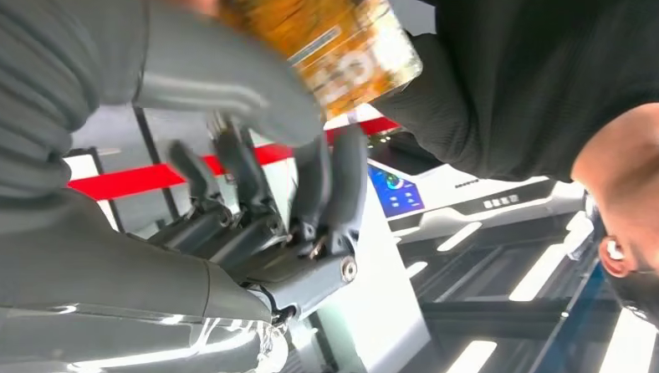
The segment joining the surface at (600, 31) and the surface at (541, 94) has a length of 8.4 centimeters.
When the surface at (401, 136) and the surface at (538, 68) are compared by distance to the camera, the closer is the surface at (538, 68).
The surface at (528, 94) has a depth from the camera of 46.7 centimeters.
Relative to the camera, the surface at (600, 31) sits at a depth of 42.1 centimeters.
